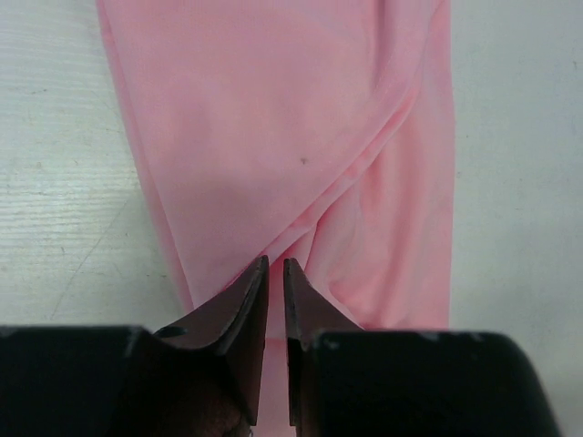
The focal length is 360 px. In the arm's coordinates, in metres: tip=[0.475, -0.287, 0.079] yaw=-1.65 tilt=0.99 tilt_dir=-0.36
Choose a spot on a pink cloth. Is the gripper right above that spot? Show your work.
Pink cloth: at (274, 137)
Spot straight below the gripper: (242, 257)
Offset right in the picture ≈ 0.012 m
Offset up in the picture ≈ 0.064 m
Picture right, in the arm's axes = (cos(yaw), sin(yaw)) = (cos(-1.65), sin(-1.65)) = (-0.079, -0.997)
Picture up, in the arm's axes = (-sin(yaw), cos(yaw)) = (0.997, -0.079)
Move = offset right × picture right + offset up × picture up = 0.012 × (-0.079, -0.997) + 0.064 × (0.997, -0.079) = (0.063, -0.017) m
Target = tip + move = (0.475, -0.287) + (0.063, -0.017) = (0.538, -0.304) m
Length of the move = √(0.063² + (-0.017)²) = 0.065 m
Lined up (within 0.02 m)? 0.065 ≥ 0.02, so no
